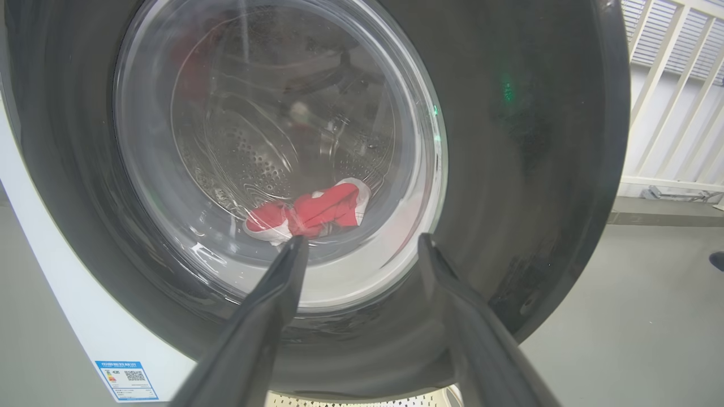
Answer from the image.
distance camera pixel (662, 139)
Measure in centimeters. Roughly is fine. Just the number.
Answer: 141
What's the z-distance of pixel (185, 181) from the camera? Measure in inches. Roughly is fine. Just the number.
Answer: 13
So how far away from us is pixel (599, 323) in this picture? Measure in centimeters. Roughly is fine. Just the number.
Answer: 77
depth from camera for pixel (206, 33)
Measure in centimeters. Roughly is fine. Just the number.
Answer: 26
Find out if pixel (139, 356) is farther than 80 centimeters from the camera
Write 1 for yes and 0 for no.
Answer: 0
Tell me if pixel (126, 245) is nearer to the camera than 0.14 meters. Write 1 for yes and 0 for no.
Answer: 0
